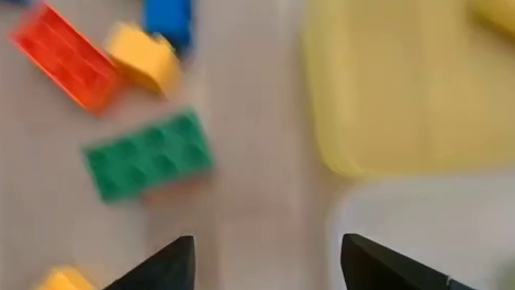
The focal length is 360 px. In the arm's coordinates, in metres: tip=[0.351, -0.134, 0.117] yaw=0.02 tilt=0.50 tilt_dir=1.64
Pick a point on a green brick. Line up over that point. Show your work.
Green brick: pixel (160, 156)
Where the gripper would land: (254, 253)
Error right in the image ≈ -0.050 m
Error up in the image ≈ 0.050 m
Image right, in the arm's axes = (cos(yaw), sin(yaw)) = (cos(0.02), sin(0.02)) = (1.000, 0.020)
Image up, in the arm's axes = (-sin(yaw), cos(yaw)) = (-0.020, 1.000)
Move = error right * image right + error up * image up = -0.050 * (1.000, 0.020) + 0.050 * (-0.020, 1.000) = (-0.051, 0.049) m
New position = tip + move = (0.351, -0.134) + (-0.051, 0.049) = (0.300, -0.085) m
Distance to move = sqrt((-0.051)^2 + 0.049^2) = 0.071 m
Lined up already (within 0.02 m)? 0.071 >= 0.02, so no
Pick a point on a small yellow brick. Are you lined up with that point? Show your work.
Small yellow brick: pixel (143, 54)
Where the gripper would land: (254, 253)
Error right in the image ≈ -0.064 m
Error up in the image ≈ 0.110 m
Image right, in the arm's axes = (cos(yaw), sin(yaw)) = (cos(0.02), sin(0.02)) = (1.000, 0.020)
Image up, in the arm's axes = (-sin(yaw), cos(yaw)) = (-0.020, 1.000)
Move = error right * image right + error up * image up = -0.064 * (1.000, 0.020) + 0.110 * (-0.020, 1.000) = (-0.066, 0.109) m
New position = tip + move = (0.351, -0.134) + (-0.066, 0.109) = (0.285, -0.025) m
Distance to move = sqrt((-0.066)^2 + 0.109^2) = 0.127 m
Lined up (within 0.02 m)? 0.127 >= 0.02, so no
